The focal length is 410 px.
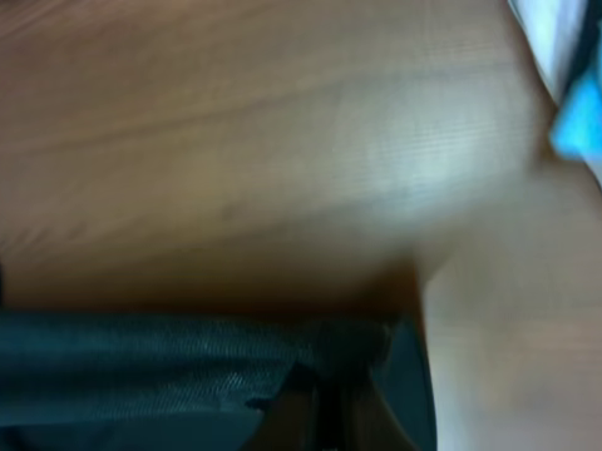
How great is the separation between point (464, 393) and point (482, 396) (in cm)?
1.4

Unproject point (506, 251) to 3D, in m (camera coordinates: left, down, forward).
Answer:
(-0.167, 0.021, 0.319)

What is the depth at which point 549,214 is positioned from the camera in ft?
1.005

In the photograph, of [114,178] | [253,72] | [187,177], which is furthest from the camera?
[114,178]

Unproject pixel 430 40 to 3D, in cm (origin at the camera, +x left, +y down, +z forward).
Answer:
(-10.8, -15.4, 32.9)

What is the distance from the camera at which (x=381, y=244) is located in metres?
0.352

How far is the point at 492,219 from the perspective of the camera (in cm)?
32.1

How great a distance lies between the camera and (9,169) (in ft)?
1.609

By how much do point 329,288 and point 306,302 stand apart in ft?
0.085

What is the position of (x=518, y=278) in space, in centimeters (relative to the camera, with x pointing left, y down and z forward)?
(-17.6, 4.3, 31.7)

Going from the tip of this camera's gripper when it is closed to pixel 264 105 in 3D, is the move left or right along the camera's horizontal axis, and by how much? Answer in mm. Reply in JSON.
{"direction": "left", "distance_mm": 40}

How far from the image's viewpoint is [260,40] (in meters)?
0.379

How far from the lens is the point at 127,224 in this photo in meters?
0.440

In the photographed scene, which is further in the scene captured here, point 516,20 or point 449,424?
point 449,424

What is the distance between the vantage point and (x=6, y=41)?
0.481 metres

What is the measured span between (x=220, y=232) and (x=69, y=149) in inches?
8.01

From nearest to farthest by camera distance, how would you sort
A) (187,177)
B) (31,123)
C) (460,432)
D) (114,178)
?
(460,432) → (187,177) → (114,178) → (31,123)

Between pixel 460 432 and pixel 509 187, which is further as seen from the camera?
pixel 460 432

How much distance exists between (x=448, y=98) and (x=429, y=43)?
0.049 meters

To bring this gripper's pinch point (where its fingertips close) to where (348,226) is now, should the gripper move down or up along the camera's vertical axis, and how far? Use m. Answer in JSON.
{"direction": "up", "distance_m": 0.034}

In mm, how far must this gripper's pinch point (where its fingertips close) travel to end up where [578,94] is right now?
217

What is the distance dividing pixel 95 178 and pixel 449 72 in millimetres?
371

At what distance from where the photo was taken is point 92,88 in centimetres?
44.5

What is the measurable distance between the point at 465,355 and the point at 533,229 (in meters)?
0.118

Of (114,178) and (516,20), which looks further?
(114,178)

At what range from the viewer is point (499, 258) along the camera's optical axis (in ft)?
1.052

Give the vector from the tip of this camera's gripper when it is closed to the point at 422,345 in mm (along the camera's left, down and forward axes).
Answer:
(-99, 69, 250)
